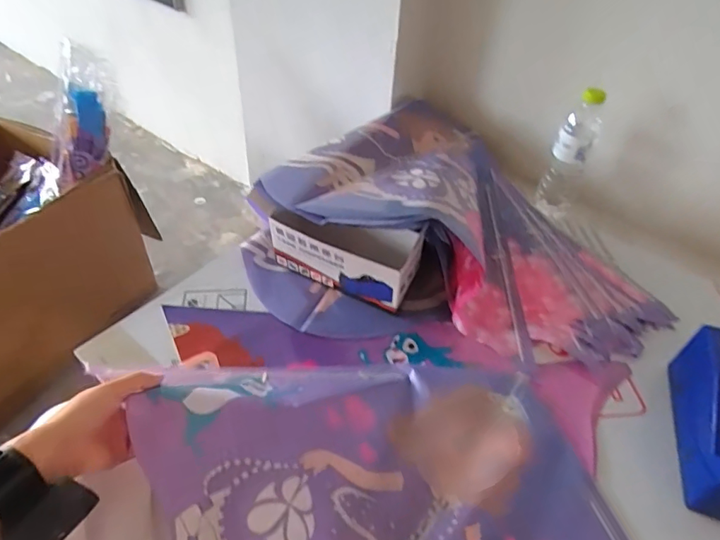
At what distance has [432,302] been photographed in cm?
74.2

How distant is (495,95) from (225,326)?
2.316 feet

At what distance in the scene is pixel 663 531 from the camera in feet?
1.716

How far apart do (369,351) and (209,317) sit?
0.233 m

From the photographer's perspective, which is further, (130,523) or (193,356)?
(193,356)

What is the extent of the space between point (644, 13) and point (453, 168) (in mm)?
573

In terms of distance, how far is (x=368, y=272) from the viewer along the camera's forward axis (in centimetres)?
65.9

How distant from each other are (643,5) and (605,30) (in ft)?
0.281

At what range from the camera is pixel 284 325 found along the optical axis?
69.0 cm

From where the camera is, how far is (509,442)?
1.842ft

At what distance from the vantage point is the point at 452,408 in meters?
0.582

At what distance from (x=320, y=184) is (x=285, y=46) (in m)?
1.145

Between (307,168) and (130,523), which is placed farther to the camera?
(307,168)

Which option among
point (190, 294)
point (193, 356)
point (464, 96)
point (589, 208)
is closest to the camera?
point (193, 356)

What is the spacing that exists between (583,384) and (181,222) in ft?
4.370

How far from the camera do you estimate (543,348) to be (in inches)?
26.91

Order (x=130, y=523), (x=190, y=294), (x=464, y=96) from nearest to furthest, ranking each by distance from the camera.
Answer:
(x=130, y=523)
(x=190, y=294)
(x=464, y=96)

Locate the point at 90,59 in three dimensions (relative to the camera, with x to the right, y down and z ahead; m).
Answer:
(-0.546, -0.427, 0.996)

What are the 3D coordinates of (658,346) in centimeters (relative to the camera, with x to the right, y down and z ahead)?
(42.2, 10.9, 69.5)

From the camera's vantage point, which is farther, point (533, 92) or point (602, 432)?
point (533, 92)

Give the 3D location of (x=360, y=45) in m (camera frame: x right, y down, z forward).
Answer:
(0.002, -0.778, 1.701)

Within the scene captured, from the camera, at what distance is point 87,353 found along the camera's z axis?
64.6 cm

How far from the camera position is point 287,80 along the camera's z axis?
178.9cm
